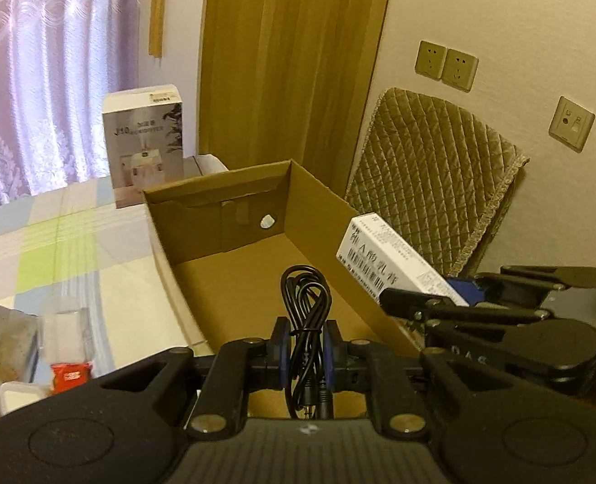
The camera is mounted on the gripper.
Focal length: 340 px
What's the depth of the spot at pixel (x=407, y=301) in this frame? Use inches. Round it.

8 in

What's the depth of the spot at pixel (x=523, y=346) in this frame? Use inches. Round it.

4 in

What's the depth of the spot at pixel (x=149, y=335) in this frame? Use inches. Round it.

14 in

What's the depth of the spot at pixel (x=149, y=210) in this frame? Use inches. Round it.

14 in

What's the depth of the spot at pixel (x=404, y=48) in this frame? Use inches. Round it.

30 in

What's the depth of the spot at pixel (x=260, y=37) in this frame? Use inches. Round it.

25 in

